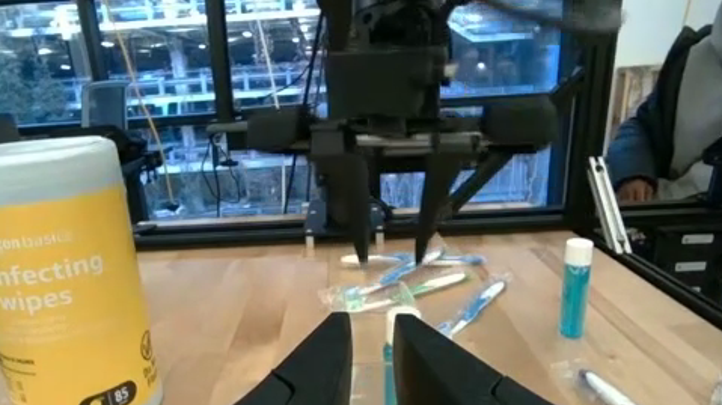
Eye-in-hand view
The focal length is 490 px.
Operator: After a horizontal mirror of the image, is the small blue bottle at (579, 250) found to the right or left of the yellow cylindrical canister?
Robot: left
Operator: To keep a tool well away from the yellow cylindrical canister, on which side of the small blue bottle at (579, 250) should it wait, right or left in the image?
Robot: right
